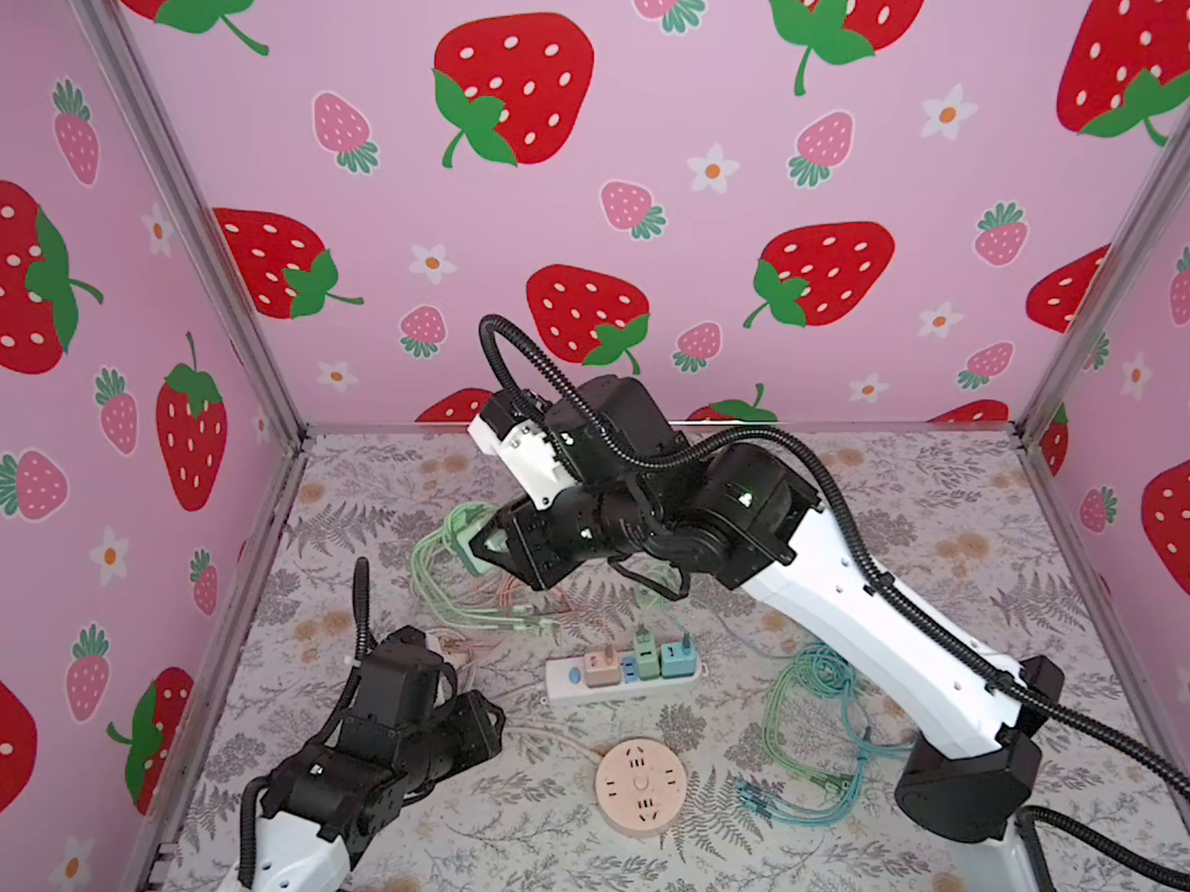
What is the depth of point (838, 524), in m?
0.489
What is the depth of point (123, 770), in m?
0.864
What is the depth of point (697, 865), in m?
0.830
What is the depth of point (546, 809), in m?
0.867
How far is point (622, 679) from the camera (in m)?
0.933
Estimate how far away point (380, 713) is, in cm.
61.3
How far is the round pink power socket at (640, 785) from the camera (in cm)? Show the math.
Real size ~ 10.1 cm
Edge pixels: (594, 785), (685, 785)
Apparent size = 685 - 594 = 91 px
Focal length ~ 780 px
Depth = focal length * real size / apparent size = 780 * 10.1 / 91 = 86.6 cm
